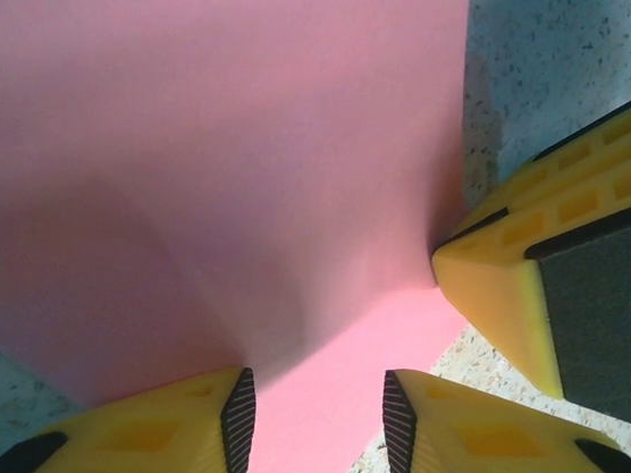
the point at column 577, row 416 camera distance:
0.19 m
more distant of the point at column 348, row 287 / the point at column 70, row 286:
the point at column 348, row 287
lens-to-point at column 396, row 259 distance:
0.11 m
the point at column 43, row 313 range from camera:
0.07 m
measured distance the point at column 292, row 19 to the point at column 70, row 286:
0.06 m
nearer to lens (the point at column 598, row 420 / the point at column 292, row 19):
the point at column 292, row 19
dist the point at column 43, row 313 to the point at column 396, row 259:
0.08 m
